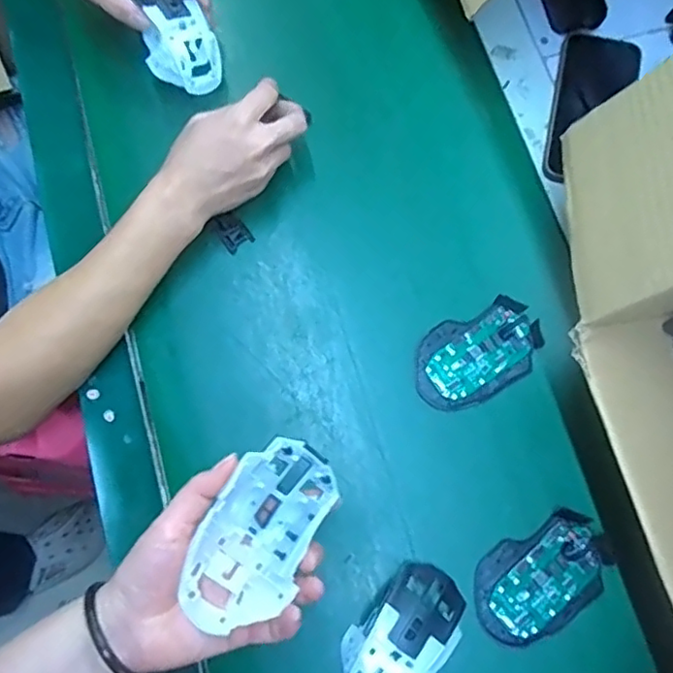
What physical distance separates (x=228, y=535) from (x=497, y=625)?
0.239 meters

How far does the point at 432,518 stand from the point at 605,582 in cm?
14.1

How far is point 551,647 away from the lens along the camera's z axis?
49.6cm

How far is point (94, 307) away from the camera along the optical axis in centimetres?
49.6

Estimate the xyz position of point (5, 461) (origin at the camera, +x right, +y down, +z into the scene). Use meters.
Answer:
(-0.437, 0.165, 0.818)

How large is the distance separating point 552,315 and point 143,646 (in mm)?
404

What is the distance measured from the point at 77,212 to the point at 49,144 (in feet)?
0.283

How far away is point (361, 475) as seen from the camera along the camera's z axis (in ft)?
1.687

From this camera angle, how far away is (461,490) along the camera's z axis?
0.515 metres

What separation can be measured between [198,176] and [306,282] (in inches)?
5.22

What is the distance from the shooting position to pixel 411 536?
0.503 meters

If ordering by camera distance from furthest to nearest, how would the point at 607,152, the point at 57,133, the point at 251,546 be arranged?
the point at 57,133 → the point at 607,152 → the point at 251,546

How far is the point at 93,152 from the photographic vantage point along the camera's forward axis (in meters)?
0.593

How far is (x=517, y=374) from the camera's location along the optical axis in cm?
53.5

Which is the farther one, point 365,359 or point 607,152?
point 365,359

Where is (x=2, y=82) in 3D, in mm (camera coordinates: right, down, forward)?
(-362, -275, 671)

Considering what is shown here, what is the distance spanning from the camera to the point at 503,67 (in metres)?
0.618

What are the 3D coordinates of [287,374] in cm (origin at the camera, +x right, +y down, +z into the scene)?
(-4.3, 3.3, 53.8)

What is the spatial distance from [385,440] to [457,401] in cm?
6.9

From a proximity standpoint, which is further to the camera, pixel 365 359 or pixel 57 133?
pixel 57 133

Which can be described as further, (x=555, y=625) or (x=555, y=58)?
(x=555, y=58)

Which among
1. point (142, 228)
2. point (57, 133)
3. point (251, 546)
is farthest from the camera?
point (57, 133)

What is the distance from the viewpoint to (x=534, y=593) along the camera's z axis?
19.02 inches
